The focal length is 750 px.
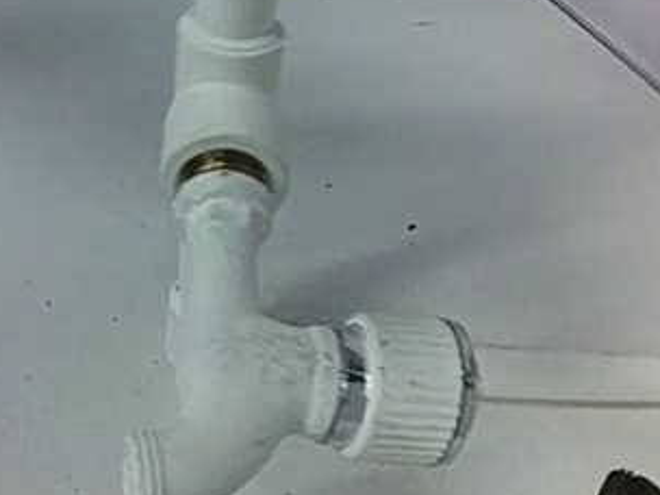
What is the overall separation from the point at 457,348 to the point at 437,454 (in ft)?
0.088

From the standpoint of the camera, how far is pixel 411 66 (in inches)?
22.98

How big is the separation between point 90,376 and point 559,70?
486 millimetres

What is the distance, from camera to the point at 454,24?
65.2cm

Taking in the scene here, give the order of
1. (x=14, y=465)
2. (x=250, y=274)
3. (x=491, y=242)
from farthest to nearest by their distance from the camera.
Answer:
(x=491, y=242) > (x=14, y=465) > (x=250, y=274)

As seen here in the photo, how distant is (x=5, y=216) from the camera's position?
1.265 ft

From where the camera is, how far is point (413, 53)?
0.603 meters

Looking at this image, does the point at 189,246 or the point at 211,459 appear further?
the point at 189,246

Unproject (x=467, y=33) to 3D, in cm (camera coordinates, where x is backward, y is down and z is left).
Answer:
(-64.4, -18.9, -12.5)

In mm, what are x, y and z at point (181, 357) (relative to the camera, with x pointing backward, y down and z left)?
(-171, 26, 34)

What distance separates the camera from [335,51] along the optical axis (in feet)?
1.902

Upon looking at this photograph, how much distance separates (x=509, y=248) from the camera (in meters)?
0.448

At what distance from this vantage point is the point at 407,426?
172 millimetres

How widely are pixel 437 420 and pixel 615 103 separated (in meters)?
0.519

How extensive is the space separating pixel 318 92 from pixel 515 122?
0.153 m

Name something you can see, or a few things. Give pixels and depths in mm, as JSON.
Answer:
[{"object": "all-white faucet", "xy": [255, 385], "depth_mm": 163}]

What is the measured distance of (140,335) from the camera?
0.351m

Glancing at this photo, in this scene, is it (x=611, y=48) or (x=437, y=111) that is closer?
(x=437, y=111)
